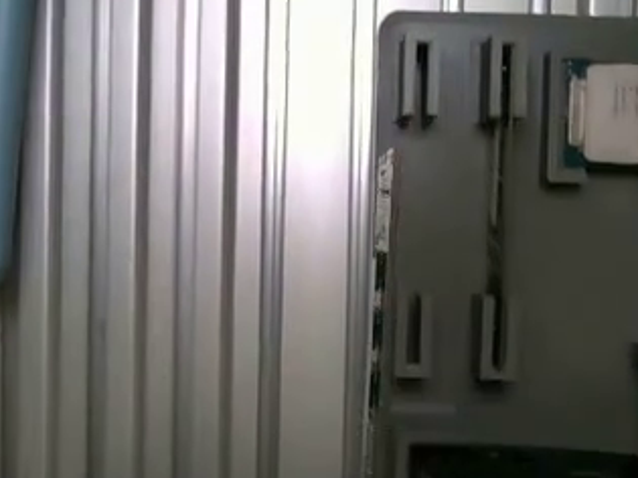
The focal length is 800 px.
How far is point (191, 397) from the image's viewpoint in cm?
36.6

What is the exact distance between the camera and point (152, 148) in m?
0.363

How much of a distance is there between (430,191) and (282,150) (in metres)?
0.070

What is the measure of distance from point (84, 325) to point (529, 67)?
0.231 meters

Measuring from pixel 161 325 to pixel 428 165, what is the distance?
141 mm

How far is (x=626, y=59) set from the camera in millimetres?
353

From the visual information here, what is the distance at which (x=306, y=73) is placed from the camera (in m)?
0.364

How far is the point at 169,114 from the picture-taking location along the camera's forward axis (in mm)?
363

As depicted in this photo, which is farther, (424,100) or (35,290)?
(35,290)

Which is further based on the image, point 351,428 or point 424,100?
point 351,428

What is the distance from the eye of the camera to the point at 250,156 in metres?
0.364

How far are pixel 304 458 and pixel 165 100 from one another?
6.95 inches

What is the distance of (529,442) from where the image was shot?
35.6 centimetres

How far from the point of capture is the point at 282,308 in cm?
36.6

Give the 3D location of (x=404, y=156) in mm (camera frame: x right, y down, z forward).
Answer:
(38, -36, 356)

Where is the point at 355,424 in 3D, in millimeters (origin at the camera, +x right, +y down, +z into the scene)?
(17, 86, 366)
